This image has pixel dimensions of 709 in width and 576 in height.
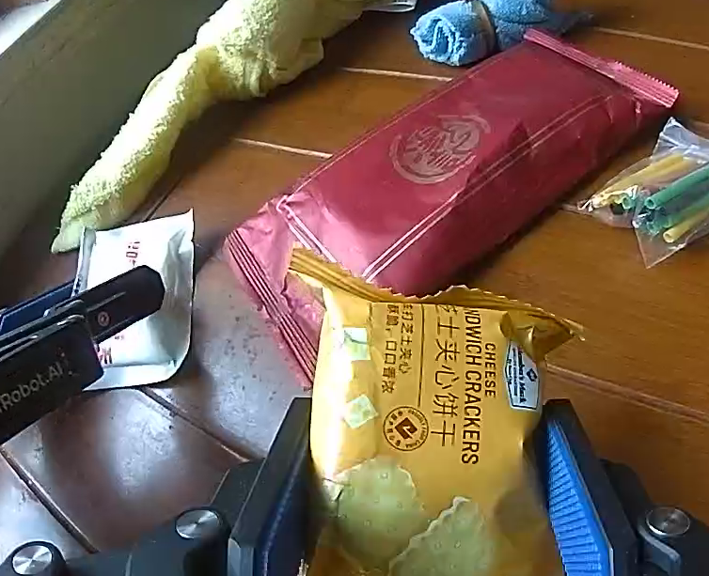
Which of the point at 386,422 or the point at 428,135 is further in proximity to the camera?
the point at 428,135

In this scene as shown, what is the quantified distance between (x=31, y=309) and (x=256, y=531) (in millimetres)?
181

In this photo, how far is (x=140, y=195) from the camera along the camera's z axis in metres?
0.276

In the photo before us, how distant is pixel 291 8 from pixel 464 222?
16.2 centimetres

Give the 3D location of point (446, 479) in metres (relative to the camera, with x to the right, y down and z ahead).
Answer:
(0.016, 0.034, 0.098)

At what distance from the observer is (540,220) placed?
0.655 feet

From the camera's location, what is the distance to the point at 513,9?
0.242m

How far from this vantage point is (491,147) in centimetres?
19.6

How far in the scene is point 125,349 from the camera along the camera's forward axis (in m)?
0.221

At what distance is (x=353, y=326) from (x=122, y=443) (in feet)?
0.446

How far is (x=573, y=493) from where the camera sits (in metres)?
0.087

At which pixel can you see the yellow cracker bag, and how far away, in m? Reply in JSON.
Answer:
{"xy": [422, 462], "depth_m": 0.099}

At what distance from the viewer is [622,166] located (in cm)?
20.0

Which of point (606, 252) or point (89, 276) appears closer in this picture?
point (606, 252)

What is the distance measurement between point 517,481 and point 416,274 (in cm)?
9.6

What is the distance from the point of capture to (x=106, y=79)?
1.084 feet

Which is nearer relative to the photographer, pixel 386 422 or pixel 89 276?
pixel 386 422

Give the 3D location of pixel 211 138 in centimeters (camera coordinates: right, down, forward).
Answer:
(-7.7, -7.7, 29.3)
